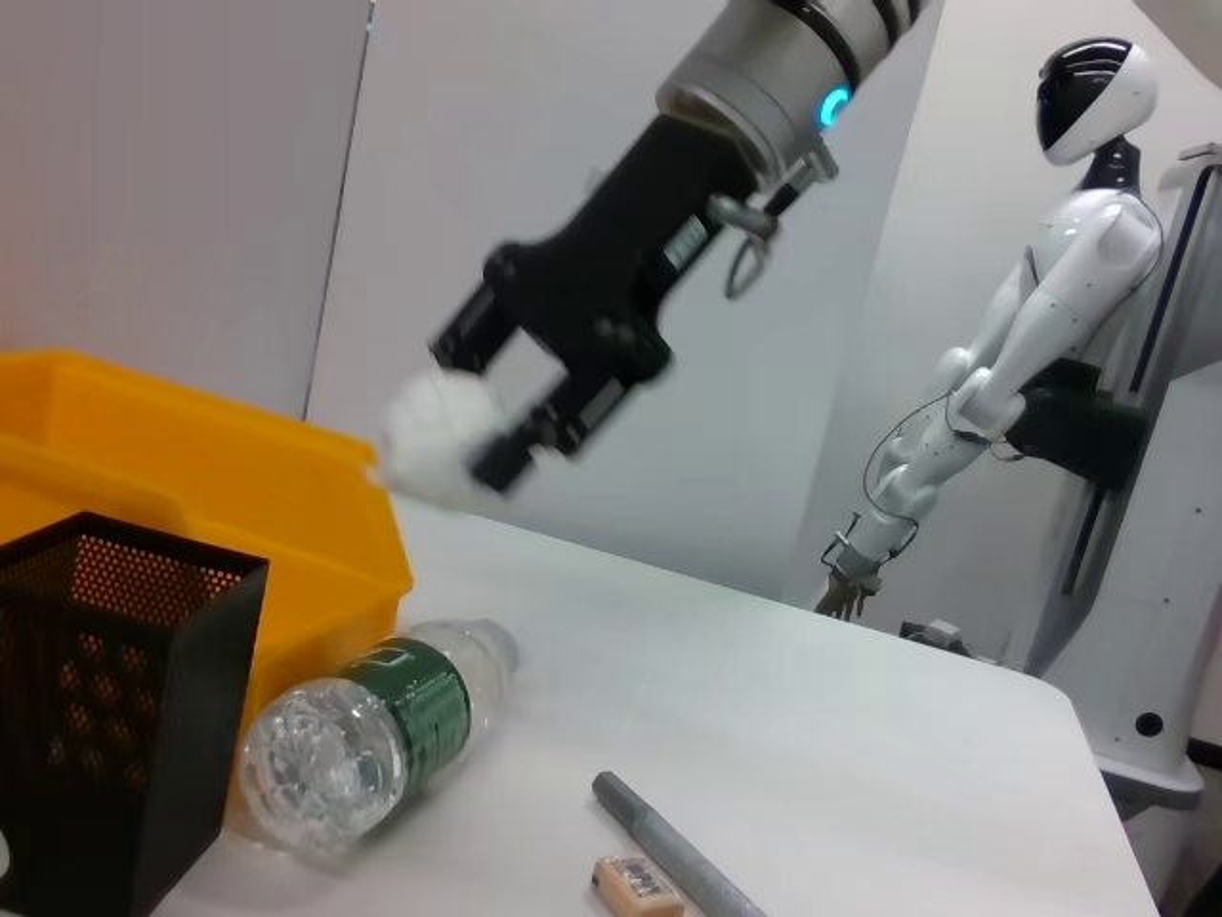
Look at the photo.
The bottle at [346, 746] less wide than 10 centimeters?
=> yes
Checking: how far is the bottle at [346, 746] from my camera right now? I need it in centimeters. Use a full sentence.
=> From the viewpoint of this photo, the bottle at [346, 746] is 42.5 centimeters away.
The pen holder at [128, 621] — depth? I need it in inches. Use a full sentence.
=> The pen holder at [128, 621] has a depth from the camera of 13.6 inches.
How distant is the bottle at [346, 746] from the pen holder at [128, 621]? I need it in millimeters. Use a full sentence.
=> A straight line from the pen holder at [128, 621] to the bottle at [346, 746] would be 107 millimeters long.
